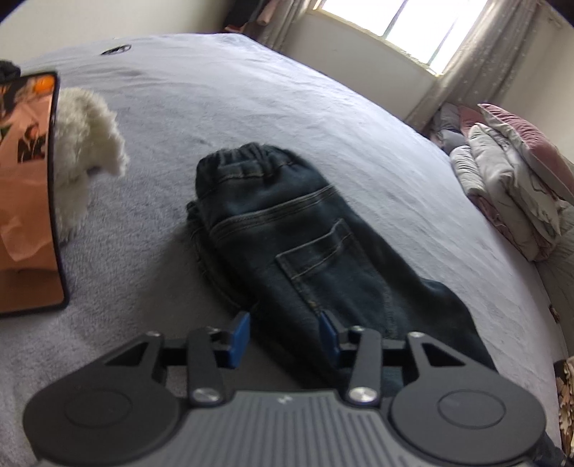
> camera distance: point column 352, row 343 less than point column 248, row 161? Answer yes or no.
Yes.
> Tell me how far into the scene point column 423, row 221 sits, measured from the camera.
18.5in.
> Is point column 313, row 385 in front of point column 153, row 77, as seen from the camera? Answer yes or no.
Yes.
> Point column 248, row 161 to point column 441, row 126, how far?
90.7in.
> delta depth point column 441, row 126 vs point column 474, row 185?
37.0in.
